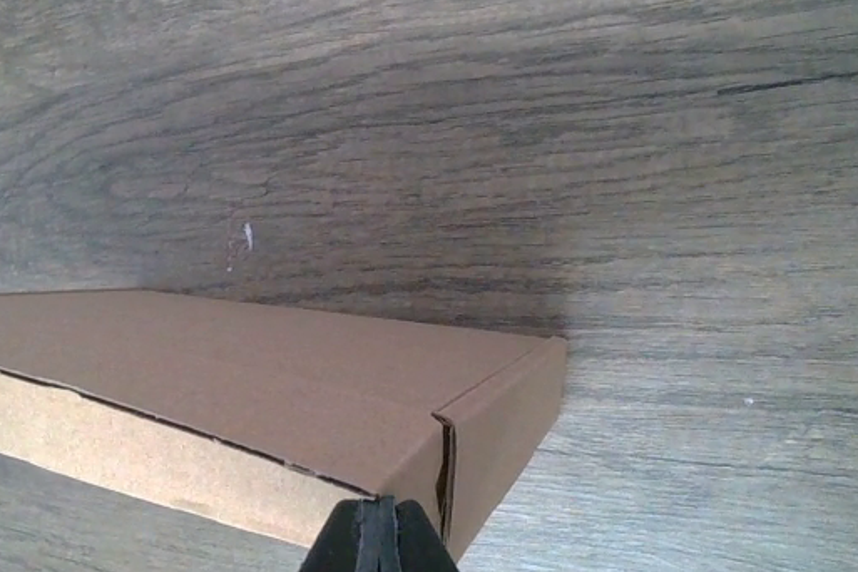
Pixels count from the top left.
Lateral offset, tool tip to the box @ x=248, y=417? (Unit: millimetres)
24 left
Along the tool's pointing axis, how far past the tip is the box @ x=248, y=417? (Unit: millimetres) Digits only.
29
